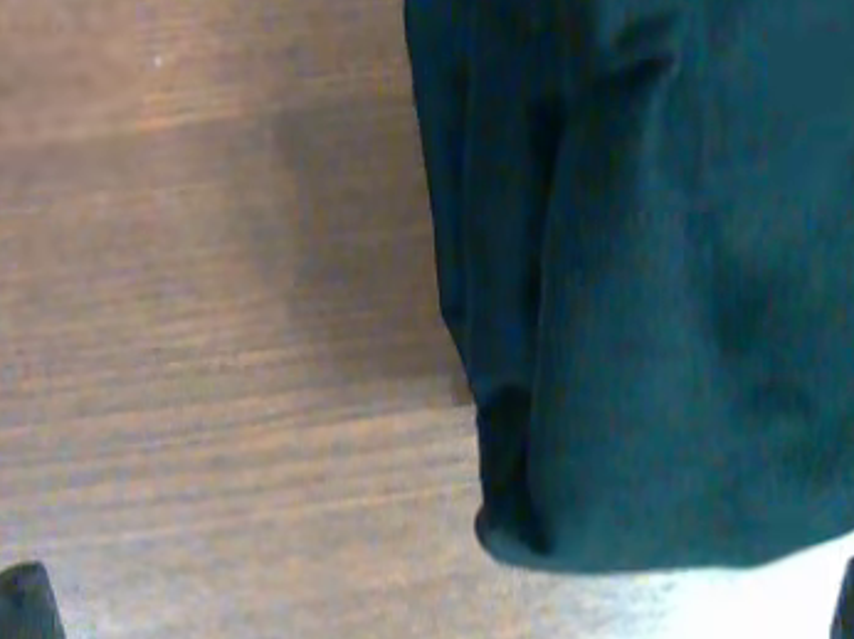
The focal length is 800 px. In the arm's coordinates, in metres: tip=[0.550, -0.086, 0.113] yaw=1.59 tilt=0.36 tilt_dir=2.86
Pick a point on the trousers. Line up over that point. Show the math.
Trousers: pixel (823, 220)
Where the gripper would land: (403, 396)
Error right in the picture ≈ 0.105 m
Error up in the picture ≈ 0.047 m
Picture right, in the arm's axes = (cos(yaw), sin(yaw)) = (cos(1.59), sin(1.59)) = (-0.019, 1.000)
Picture up, in the arm's axes = (-sin(yaw), cos(yaw)) = (-1.000, -0.019)
Move = error right * picture right + error up * picture up = 0.105 * (-0.019, 1.000) + 0.047 * (-1.000, -0.019) = (-0.049, 0.104) m
New position = tip + move = (0.550, -0.086) + (-0.049, 0.104) = (0.501, 0.018) m
Distance to move = sqrt((-0.049)^2 + 0.104^2) = 0.115 m
Lined up before moving (within 0.02 m)? 0.115 >= 0.02, so no
